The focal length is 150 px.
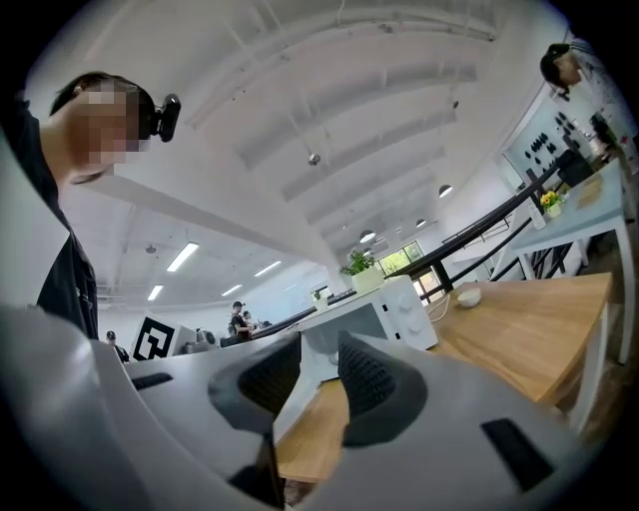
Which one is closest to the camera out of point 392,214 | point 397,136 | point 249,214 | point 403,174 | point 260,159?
point 249,214

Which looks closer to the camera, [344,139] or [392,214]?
[344,139]

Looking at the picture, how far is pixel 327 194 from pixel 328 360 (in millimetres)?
3746

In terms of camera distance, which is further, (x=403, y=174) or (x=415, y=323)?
(x=403, y=174)

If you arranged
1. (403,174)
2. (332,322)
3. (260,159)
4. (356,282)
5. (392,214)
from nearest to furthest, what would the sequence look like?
(356,282), (332,322), (260,159), (403,174), (392,214)

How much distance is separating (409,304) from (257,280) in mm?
5670

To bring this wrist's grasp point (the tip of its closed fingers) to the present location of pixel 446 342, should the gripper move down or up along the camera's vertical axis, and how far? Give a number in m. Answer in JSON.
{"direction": "down", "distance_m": 0.207}

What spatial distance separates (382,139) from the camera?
2.72 m

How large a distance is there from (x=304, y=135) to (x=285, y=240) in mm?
1848

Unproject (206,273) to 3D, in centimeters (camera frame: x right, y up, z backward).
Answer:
(-330.3, -46.3, -380.4)

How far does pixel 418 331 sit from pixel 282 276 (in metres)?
5.59

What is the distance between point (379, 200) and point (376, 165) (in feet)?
4.49

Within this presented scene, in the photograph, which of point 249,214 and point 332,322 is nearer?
point 332,322

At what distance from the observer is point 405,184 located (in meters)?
4.22

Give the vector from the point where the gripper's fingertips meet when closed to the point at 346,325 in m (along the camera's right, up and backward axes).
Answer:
(0.145, -0.283, -0.597)

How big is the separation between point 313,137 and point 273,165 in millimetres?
872

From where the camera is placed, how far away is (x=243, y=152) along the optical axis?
194.8 centimetres

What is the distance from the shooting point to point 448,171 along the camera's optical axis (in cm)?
383.1

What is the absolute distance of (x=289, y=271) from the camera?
5645mm

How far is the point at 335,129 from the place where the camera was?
2.22m

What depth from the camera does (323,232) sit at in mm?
4939

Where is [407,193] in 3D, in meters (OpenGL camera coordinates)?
(3.123, 2.293, -4.621)

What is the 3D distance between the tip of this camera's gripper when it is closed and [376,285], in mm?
502

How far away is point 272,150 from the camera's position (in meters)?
2.16

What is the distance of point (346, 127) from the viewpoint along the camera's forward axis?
7.346 ft

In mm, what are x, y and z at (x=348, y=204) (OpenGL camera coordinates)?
(877, 1590, -4239)

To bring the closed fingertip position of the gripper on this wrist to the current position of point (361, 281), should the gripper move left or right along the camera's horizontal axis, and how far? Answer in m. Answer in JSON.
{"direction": "right", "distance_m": 0.179}
